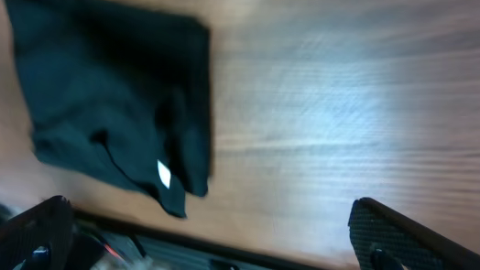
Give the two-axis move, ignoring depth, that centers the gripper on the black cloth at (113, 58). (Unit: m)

0.085 m to the left, then 0.002 m up

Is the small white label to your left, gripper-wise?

yes

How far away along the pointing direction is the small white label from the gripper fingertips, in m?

0.167 m

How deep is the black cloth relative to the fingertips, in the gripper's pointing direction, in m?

0.174 m

